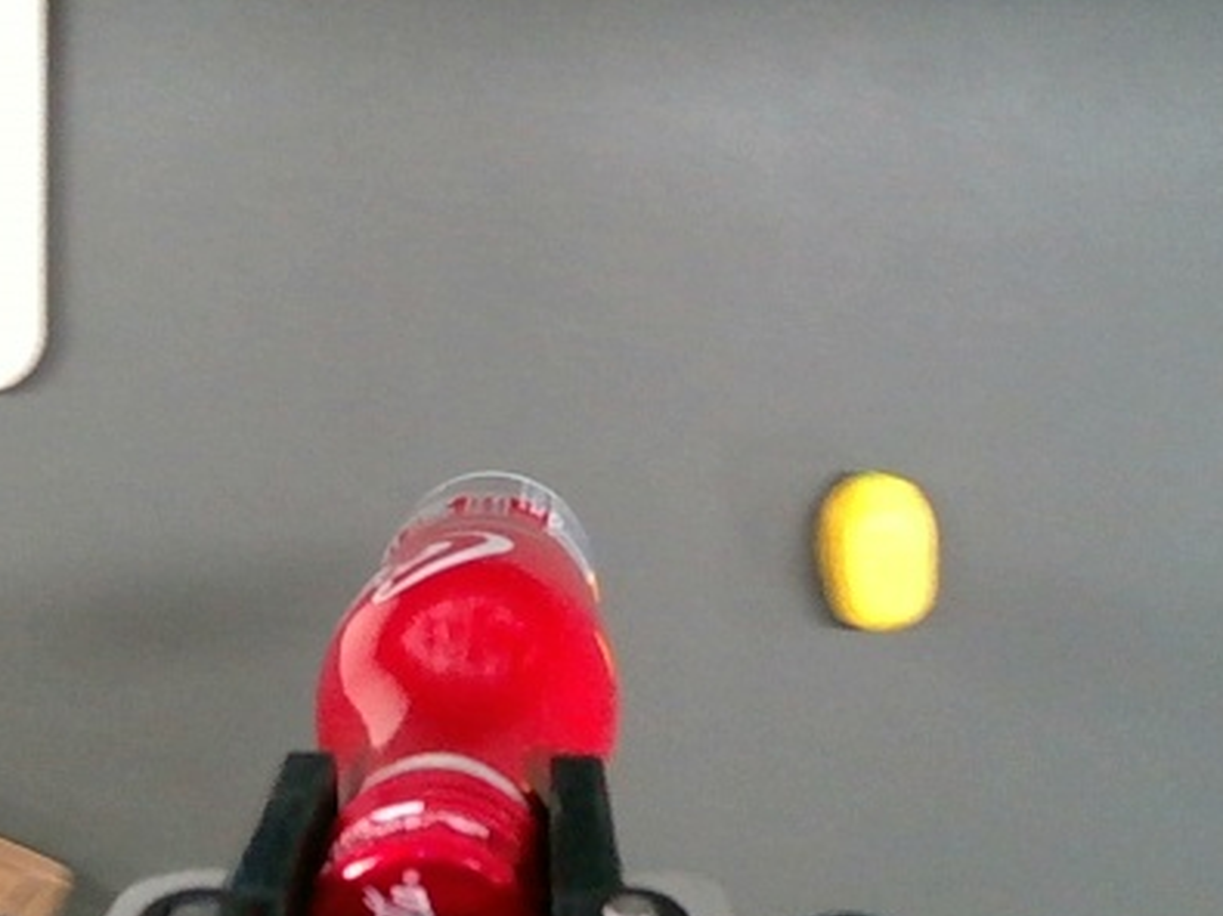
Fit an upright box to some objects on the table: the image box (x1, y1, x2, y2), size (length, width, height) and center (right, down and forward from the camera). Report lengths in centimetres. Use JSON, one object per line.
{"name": "yellow oval object", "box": [814, 470, 938, 631], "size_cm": [7.2, 5.1, 4.2], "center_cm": [12.9, 4.4, 61.3]}

